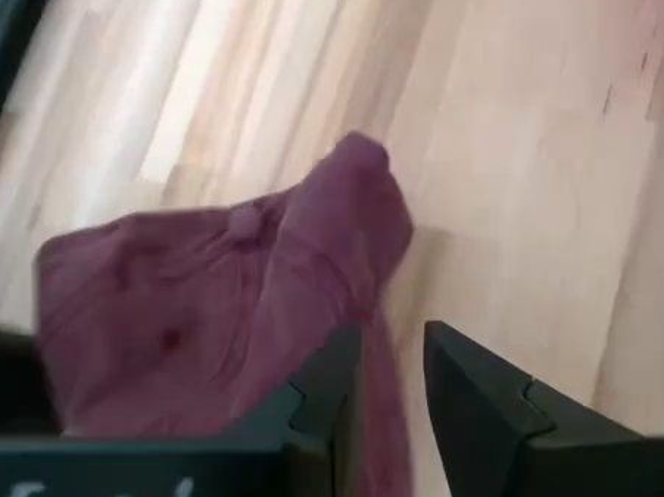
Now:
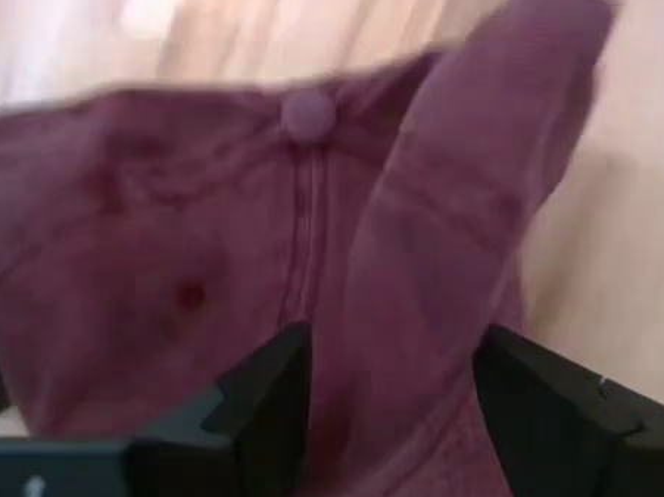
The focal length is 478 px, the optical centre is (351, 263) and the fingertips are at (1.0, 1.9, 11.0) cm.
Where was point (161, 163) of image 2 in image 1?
[155, 259]
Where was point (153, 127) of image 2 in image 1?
[154, 237]
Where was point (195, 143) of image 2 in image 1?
[181, 245]
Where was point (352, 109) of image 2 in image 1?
[272, 216]
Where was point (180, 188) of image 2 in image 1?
[170, 273]
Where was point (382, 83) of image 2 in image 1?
[288, 198]
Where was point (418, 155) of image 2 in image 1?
[290, 243]
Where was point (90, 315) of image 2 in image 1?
[107, 349]
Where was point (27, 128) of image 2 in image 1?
[77, 243]
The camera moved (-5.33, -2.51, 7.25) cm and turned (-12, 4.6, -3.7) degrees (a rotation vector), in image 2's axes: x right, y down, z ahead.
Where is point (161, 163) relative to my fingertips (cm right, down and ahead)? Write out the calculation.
Match in image 1: (155, 259)
Lens distortion: small
Corrected for the turn = (155, 259) rotated by (12, -4.6, 3.7) degrees = (106, 140)
Parallax in x = 106 - 161 = -55 px
Pixels from centre = 106 - 351 = -245 px
Depth = (focal length * move right - pixels from centre * move ahead) / parallax = (478 * (-5.33) - (-245) * 7.25) / (-55) = (-2547.74 - (-1776.25)) / (-55) = -771.49 / (-55) = 14.0 cm
Right of the camera = (x - centre x) * depth / focal length = (161 - 351) * 14.0 / 478 = -5.6 cm
Down from the camera = (y - centre y) * depth / focal length = (163 - 263) * 14.0 / 478 = -2.9 cm
Offset = (right, down, depth) - fingertips = (-5.6, -2.9, 14.0) - (1.0, 1.9, 11.0) = (-6.6, -4.8, 3.0) cm
Between the fingers? no
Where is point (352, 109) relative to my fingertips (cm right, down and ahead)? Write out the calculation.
Match in image 1: (272, 216)
Lens distortion: small
Corrected for the turn = (272, 216) rotated by (12, -4.6, 3.7) degrees = (234, 103)
Parallax in x = 234 - 352 = -118 px
Pixels from centre = 234 - 351 = -117 px
Depth = (focal length * move right - pixels from centre * move ahead) / parallax = (478 * (-5.33) - (-117) * 7.25) / (-118) = (-2547.74 - (-848.25)) / (-118) = -1699.49 / (-118) = 14.4 cm
Right of the camera = (x - centre x) * depth / focal length = (352 - 351) * 14.4 / 478 = 0.0 cm
Down from the camera = (y - centre y) * depth / focal length = (109 - 263) * 14.4 / 478 = -4.6 cm
Offset = (right, down, depth) - fingertips = (0.0, -4.6, 14.4) - (1.0, 1.9, 11.0) = (-1.0, -6.5, 3.4) cm
Between the fingers? no
